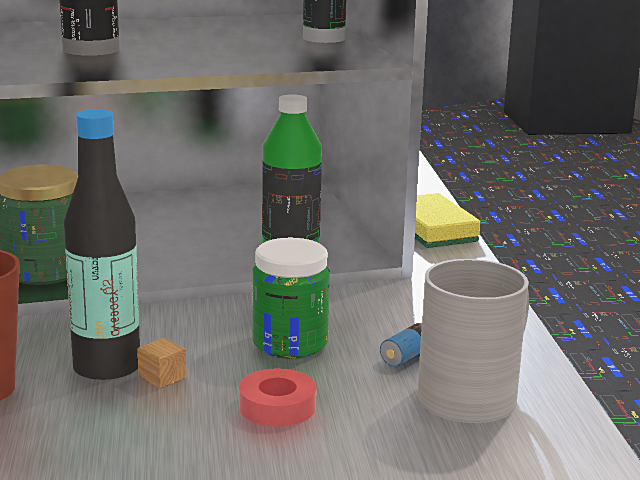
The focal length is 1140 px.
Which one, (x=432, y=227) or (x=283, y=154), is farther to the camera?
(x=432, y=227)

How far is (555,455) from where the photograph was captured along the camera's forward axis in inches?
35.34

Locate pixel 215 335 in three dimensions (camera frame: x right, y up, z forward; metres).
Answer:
(-0.099, -0.091, 1.084)

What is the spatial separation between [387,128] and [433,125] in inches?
124.90

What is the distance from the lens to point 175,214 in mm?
1358

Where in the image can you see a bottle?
[101,258]

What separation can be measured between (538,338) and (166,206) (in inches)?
20.04

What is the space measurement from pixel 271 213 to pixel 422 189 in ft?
1.111

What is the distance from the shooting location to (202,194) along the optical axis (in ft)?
4.686

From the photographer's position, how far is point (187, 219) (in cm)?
134.3

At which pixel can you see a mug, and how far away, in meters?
[472, 339], 0.914 meters

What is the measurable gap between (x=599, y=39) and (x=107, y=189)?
11.487 feet

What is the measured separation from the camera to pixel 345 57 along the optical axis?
1.178m

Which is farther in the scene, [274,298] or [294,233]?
[294,233]

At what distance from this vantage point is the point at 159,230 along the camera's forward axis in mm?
1307

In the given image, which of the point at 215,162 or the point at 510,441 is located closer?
the point at 510,441

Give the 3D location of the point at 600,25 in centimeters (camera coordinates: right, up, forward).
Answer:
(102.0, 78.0, 414.7)

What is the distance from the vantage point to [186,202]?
1.399m

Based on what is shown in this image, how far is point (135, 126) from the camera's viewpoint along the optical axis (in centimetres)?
140.1
